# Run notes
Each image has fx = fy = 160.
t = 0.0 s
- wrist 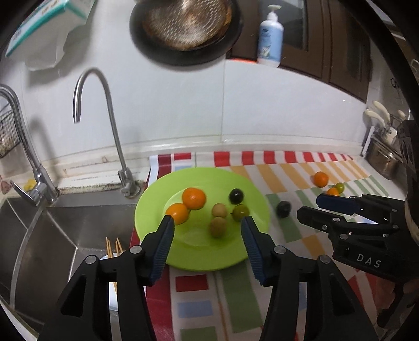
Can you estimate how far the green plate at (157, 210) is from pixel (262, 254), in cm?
21.9

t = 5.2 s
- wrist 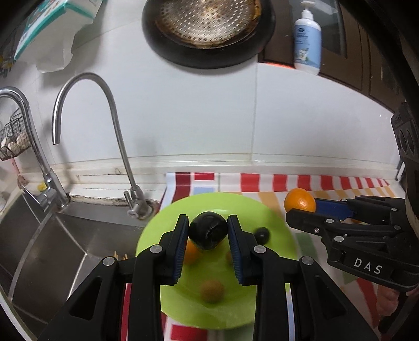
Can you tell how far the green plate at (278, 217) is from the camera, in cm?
23.4

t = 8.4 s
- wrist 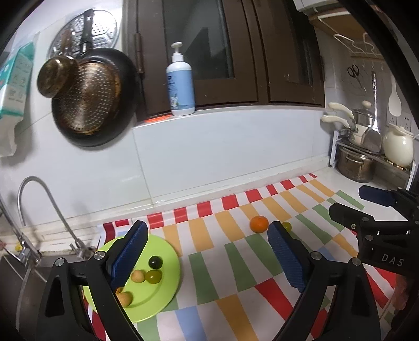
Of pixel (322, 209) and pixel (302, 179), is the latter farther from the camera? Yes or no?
yes

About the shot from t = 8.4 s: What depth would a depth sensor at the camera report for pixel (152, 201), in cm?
41.1

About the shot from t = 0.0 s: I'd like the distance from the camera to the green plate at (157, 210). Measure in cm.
26.2

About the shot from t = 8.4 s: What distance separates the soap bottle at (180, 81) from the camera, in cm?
31.6

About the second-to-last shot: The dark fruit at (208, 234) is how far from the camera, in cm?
11.0

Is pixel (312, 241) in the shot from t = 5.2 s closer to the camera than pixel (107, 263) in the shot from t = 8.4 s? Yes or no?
no

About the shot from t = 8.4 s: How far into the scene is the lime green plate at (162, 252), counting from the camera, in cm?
29.8

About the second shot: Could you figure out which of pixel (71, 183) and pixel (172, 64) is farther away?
pixel (71, 183)

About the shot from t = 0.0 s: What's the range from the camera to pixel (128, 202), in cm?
30.9

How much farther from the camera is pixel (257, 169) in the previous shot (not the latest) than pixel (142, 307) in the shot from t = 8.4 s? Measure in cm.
14.3

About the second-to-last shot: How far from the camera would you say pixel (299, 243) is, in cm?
21.0

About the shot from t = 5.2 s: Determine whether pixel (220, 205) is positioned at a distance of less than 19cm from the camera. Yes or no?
no

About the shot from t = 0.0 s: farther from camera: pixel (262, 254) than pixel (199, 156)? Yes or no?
no

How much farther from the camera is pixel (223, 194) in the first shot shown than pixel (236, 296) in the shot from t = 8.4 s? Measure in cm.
9.1

